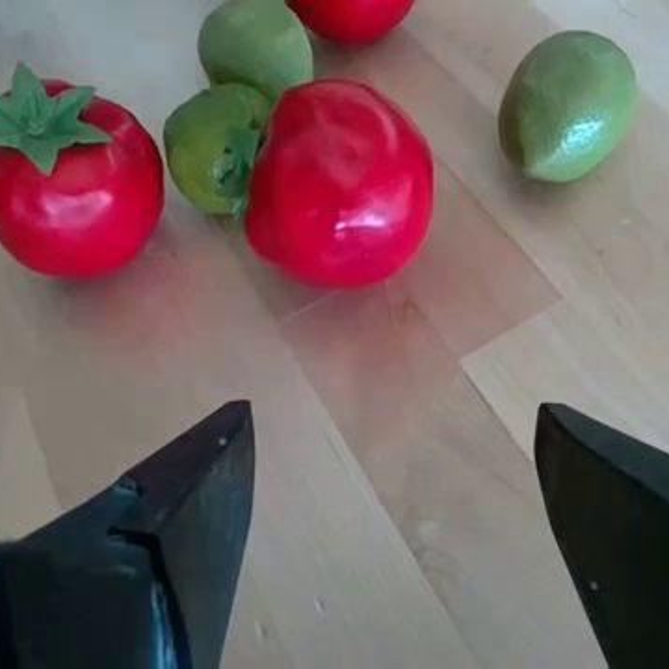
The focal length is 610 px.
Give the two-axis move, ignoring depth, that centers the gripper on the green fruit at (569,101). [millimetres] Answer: right by 70 mm, up by 58 mm
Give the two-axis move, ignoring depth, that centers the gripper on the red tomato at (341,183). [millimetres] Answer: left by 12 mm, up by 34 mm
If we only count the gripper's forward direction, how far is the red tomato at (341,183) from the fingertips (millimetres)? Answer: 93 mm
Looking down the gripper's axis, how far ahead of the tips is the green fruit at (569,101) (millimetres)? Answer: 137 mm
